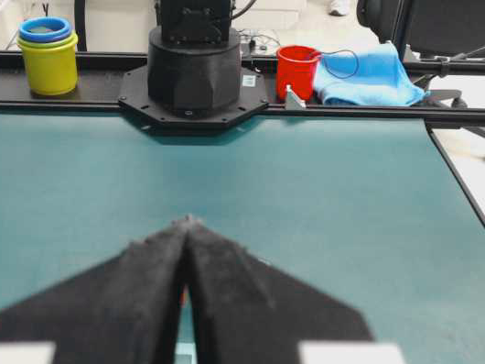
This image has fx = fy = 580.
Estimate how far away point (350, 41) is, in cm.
277.7
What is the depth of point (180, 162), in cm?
72.8
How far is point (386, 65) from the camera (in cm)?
91.7
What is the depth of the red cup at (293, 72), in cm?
86.2
